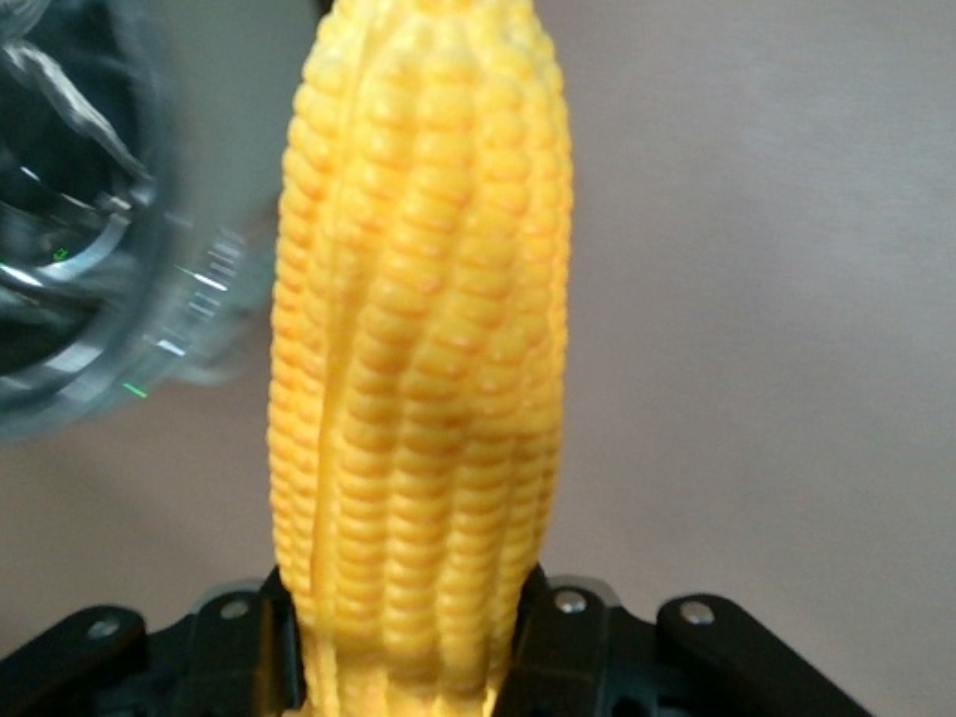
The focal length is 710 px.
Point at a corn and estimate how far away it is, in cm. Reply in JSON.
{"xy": [421, 296], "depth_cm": 8.9}
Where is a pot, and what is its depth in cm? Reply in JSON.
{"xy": [0, 147], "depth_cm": 32.6}
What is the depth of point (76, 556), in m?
0.460
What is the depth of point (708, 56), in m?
0.288
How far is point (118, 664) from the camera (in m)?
0.103
